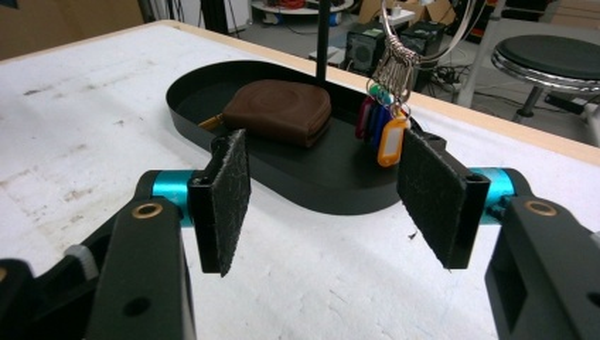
Q1. How far away does the brown pouch at (280,109) sit from the point where this was shot? (Unit: inches) Roughly is fine. Just the number.
A1. 12

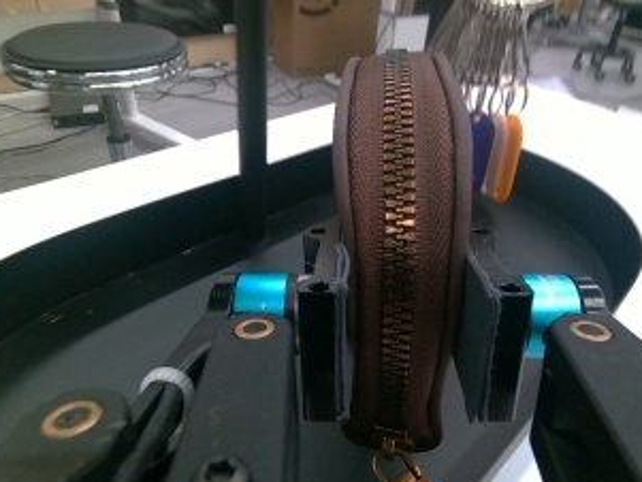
Q2. How far away does the brown zippered pouch at (402,118) sit from the point where this was shot? (Unit: inches) Roughly is fine. Just the number.
A2. 3

